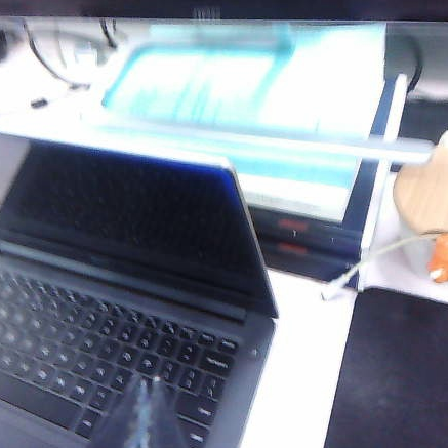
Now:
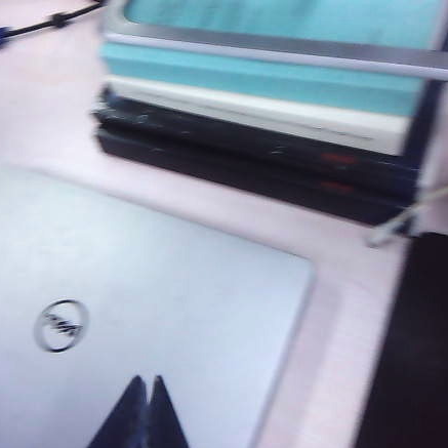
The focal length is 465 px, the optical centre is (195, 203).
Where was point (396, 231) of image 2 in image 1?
[346, 285]
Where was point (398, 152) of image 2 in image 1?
[341, 218]
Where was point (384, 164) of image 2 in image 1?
[332, 228]
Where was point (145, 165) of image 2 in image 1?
hidden
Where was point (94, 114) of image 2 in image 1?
hidden
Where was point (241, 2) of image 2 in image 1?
[205, 94]
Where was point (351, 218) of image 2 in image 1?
[307, 276]
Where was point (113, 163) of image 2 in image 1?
hidden
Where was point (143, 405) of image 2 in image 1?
on the gripper
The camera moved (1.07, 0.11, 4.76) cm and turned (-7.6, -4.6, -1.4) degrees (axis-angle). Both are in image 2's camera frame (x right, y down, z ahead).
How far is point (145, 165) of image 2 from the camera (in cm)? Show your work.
Match in image 1: hidden, so can't triangulate
Depth: about 44.7 cm
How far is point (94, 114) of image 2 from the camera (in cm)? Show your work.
Match in image 1: hidden, so can't triangulate
Depth: about 43.6 cm
